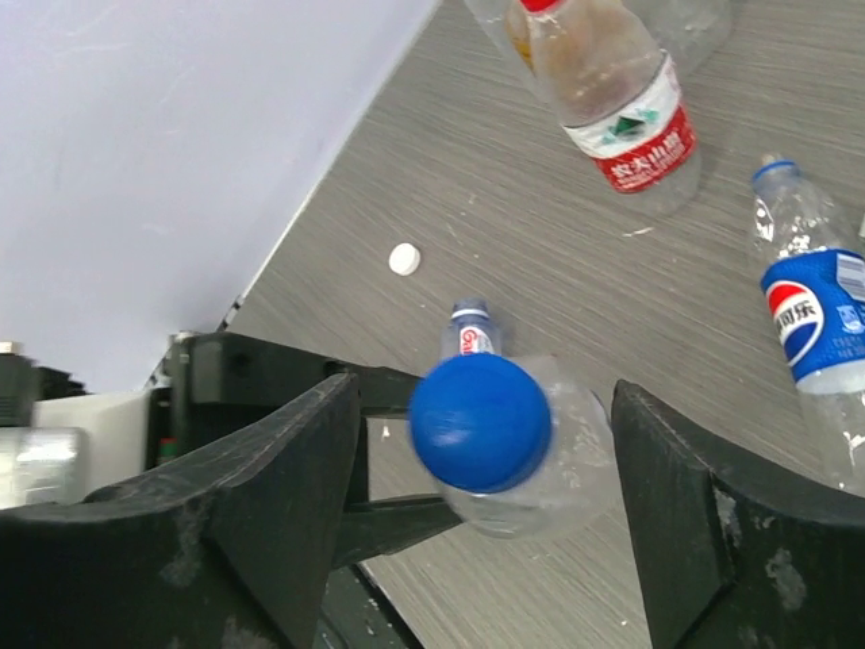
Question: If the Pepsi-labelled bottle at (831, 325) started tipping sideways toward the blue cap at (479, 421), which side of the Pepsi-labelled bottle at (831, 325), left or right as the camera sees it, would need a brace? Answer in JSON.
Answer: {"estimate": "left"}

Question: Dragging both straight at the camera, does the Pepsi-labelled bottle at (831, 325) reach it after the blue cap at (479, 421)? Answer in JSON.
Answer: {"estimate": "yes"}

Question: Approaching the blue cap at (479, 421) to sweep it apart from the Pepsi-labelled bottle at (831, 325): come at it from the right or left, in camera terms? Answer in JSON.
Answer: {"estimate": "right"}

